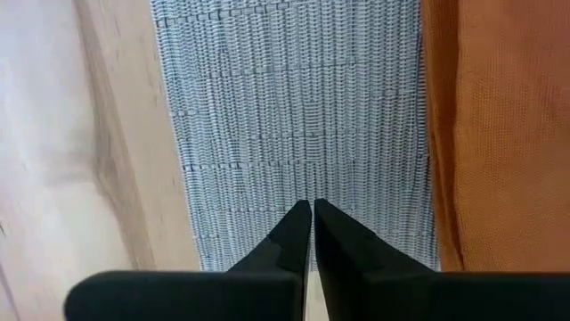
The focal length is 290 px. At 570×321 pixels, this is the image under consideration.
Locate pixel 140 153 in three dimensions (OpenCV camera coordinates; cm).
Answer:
(-6.4, -0.4, 12.6)

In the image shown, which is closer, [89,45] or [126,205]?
[89,45]

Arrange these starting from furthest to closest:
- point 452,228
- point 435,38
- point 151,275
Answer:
point 452,228
point 435,38
point 151,275

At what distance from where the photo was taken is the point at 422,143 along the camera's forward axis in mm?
109

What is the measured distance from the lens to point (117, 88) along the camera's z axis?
0.117 meters

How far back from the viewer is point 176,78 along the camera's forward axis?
0.369ft

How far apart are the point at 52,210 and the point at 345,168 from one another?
5.72 inches

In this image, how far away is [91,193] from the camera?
0.446 feet

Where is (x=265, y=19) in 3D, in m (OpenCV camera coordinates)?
(-0.008, -0.051, 0.101)

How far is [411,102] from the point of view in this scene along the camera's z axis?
4.10 inches

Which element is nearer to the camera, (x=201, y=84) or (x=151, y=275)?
(x=151, y=275)

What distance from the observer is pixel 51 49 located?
115 mm

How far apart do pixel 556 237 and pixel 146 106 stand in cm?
17.1

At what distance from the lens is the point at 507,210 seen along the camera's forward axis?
11.2 centimetres

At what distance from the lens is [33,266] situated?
158 mm

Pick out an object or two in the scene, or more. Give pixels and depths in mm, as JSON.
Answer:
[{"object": "mat", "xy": [294, 116], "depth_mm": 111}, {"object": "napkin", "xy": [499, 134], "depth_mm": 103}]

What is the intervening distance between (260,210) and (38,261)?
132 mm
